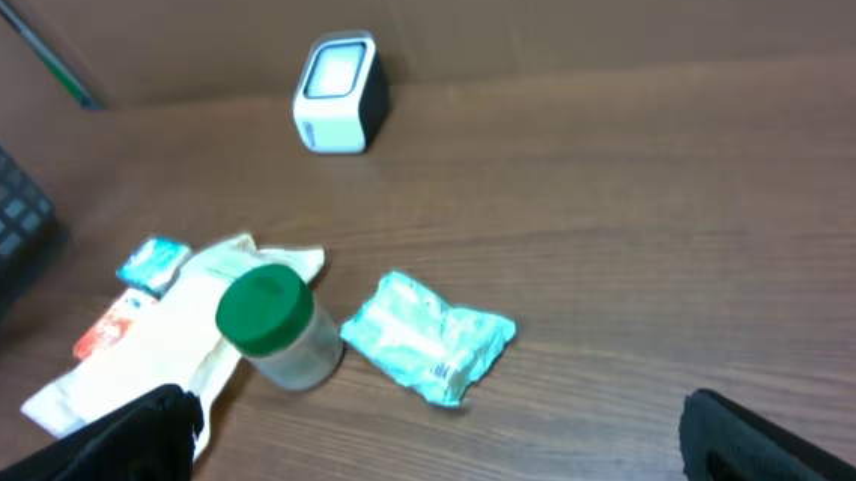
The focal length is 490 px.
range to the green-lidded jar at (274, 320) from gripper tips (millimeters):
263
the teal packet at (434, 341) horizontal offset from tool tip (millimeters):
left: 12
forward fingertip travel left to the teal packet at (434, 341) (millimeters):
222
